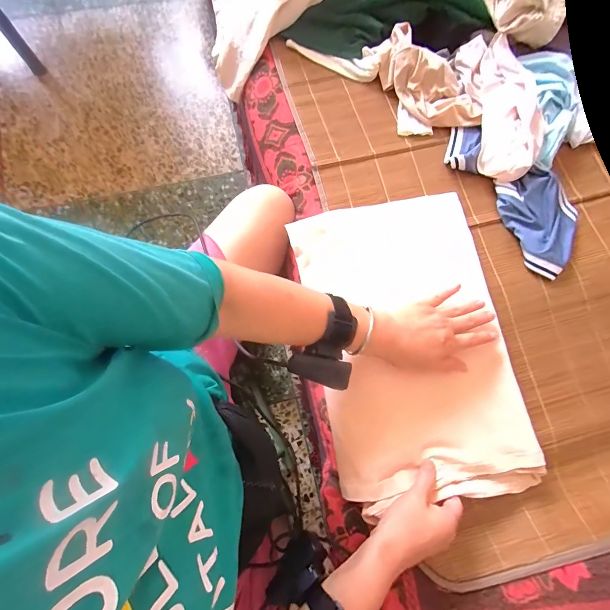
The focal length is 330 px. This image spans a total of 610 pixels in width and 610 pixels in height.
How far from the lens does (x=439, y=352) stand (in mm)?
411

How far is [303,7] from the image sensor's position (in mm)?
550

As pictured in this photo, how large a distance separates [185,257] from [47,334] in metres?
0.12

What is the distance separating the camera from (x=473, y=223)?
0.53 meters

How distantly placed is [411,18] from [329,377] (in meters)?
0.63

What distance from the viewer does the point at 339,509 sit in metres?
0.47

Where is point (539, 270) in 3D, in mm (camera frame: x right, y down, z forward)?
(358, -53, 497)

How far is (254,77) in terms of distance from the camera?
0.58 meters

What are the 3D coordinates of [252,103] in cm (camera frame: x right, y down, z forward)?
(-9.4, -36.1, 58.6)

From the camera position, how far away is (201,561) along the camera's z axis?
241 mm

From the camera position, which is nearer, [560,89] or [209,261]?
[209,261]

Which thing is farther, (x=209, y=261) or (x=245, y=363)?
(x=245, y=363)

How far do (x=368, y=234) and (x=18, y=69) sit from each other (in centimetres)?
124.4

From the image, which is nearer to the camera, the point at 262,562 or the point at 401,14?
the point at 262,562

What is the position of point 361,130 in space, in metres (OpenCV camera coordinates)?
(0.095, -0.293, 0.547)

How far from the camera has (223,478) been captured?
1.082ft

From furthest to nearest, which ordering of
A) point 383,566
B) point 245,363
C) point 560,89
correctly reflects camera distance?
point 245,363, point 560,89, point 383,566

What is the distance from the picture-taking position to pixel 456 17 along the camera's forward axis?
564 millimetres

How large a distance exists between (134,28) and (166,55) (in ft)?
0.50

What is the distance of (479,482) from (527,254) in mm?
338

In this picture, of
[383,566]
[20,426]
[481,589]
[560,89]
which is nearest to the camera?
[20,426]

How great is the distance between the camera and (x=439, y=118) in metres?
0.54
